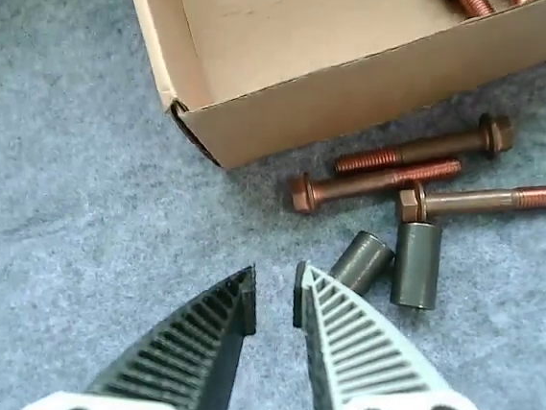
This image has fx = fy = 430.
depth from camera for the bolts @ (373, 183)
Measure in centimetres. 18.8
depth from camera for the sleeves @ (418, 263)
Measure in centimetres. 17.0
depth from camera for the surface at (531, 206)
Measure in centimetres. 17.6
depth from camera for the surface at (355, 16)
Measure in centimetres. 21.8
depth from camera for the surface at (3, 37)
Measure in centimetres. 26.1
